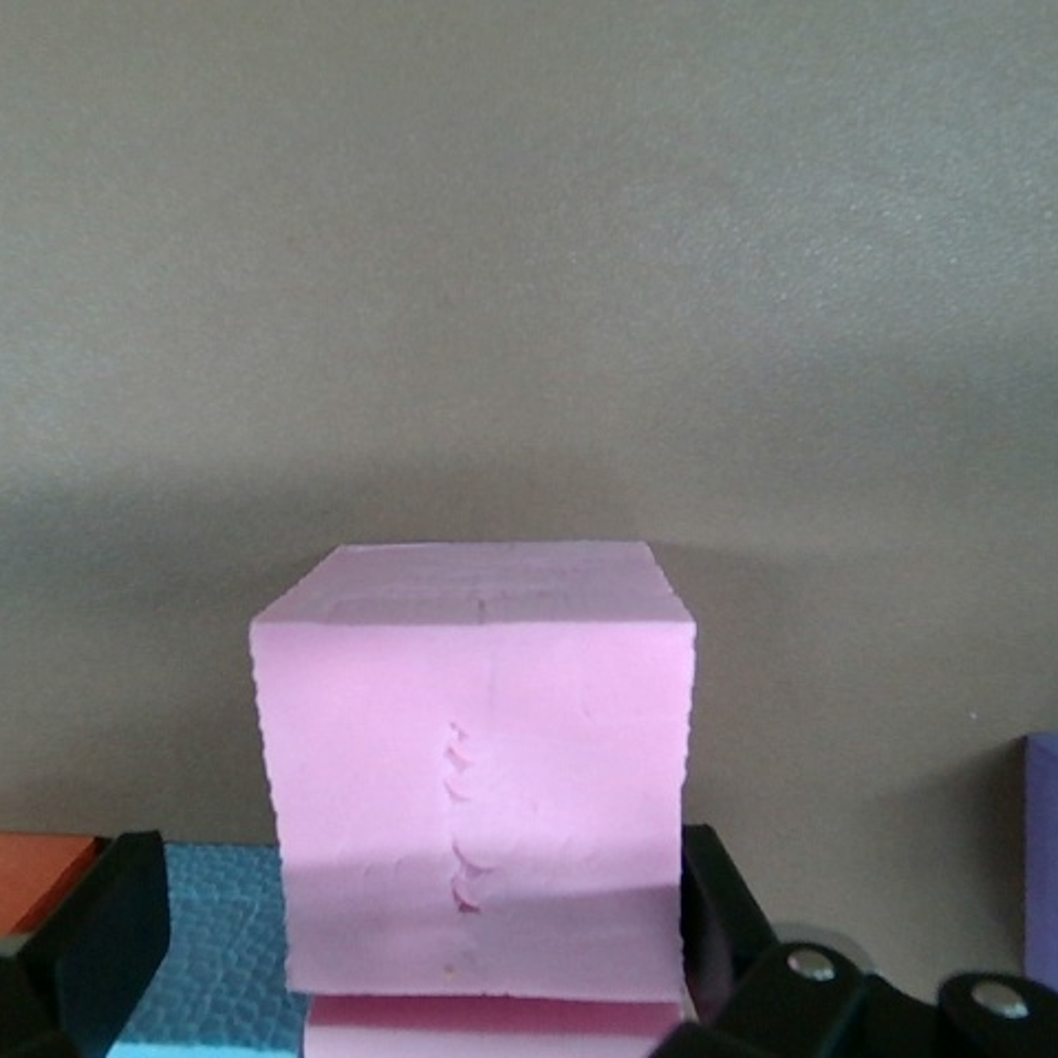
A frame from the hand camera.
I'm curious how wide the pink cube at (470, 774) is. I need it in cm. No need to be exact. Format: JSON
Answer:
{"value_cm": 6}
